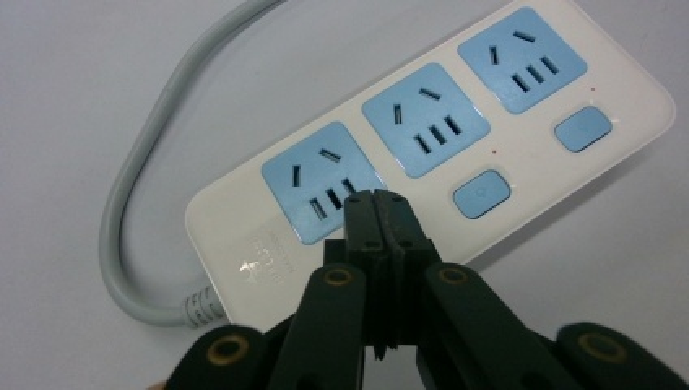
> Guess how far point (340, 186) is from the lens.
about 12.1 cm
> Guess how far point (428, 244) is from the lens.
about 7.7 cm
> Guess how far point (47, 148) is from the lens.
about 17.1 cm
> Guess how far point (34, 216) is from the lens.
about 16.1 cm
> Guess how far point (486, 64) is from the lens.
about 12.8 cm
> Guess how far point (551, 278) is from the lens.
about 13.6 cm
